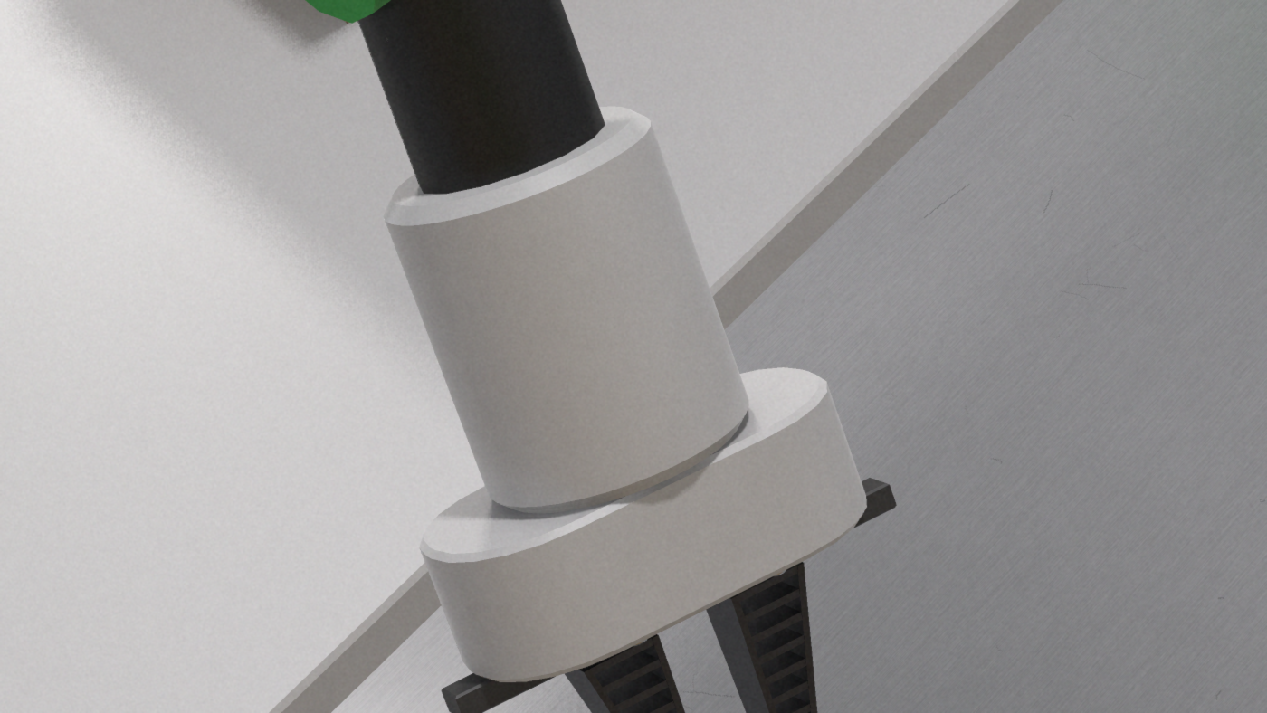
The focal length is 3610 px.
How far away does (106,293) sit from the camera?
3.874 feet

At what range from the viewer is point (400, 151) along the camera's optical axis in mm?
1213

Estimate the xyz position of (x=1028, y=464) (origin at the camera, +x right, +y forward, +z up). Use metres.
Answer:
(0.236, 2.155, -0.065)

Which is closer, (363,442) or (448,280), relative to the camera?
(448,280)

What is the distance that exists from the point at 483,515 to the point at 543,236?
2.77 inches

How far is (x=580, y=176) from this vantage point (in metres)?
0.719

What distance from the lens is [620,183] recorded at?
0.724m

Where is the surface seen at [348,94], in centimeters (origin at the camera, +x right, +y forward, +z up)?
(-9.7, 122.7, 8.9)

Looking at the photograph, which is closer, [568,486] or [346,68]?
[568,486]

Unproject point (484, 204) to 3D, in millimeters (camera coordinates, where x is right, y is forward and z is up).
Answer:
(-30, 718, 30)

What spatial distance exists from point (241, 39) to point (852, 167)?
0.706 ft

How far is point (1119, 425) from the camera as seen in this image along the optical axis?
217.0 cm

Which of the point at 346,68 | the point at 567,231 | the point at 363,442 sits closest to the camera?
the point at 567,231

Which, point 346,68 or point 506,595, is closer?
point 506,595

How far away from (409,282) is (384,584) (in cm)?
38.5

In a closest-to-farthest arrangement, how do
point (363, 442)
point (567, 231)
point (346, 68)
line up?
point (567, 231) < point (363, 442) < point (346, 68)

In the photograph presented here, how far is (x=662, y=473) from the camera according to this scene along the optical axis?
0.735m

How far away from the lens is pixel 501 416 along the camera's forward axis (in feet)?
2.412

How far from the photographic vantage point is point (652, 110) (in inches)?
48.08

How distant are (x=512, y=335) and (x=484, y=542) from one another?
0.045 meters

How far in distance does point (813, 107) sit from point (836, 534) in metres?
0.480

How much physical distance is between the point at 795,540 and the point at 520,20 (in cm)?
12.4

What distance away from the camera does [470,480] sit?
44.78 inches
